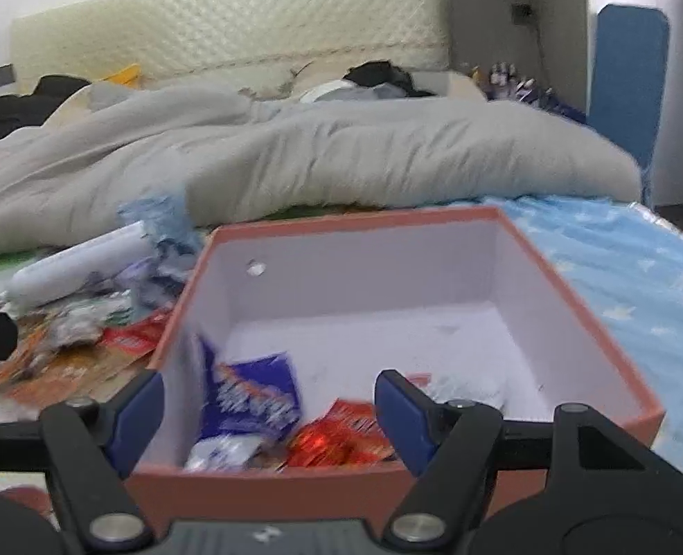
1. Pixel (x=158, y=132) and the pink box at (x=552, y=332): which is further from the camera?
pixel (x=158, y=132)
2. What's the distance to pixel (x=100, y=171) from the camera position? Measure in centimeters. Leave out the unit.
81.6
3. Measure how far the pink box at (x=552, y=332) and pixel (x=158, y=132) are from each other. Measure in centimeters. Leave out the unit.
80.8
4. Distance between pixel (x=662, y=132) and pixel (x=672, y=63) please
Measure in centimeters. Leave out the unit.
29.9
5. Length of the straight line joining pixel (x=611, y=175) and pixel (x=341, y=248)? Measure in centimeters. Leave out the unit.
56.9
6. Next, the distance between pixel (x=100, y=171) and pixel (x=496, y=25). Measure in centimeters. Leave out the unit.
179.9
